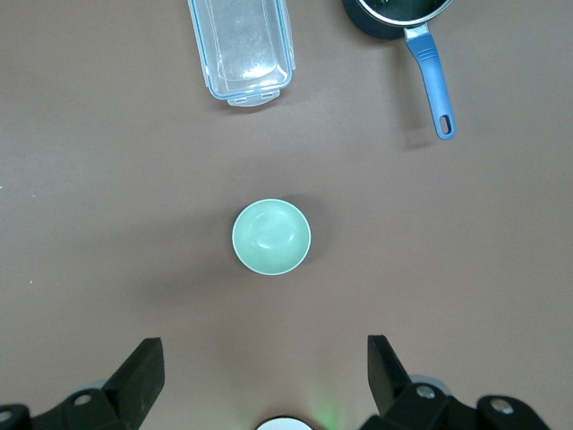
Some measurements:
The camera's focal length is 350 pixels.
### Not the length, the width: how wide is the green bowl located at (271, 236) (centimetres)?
13.7 centimetres

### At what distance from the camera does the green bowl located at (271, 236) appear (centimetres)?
63.2 centimetres

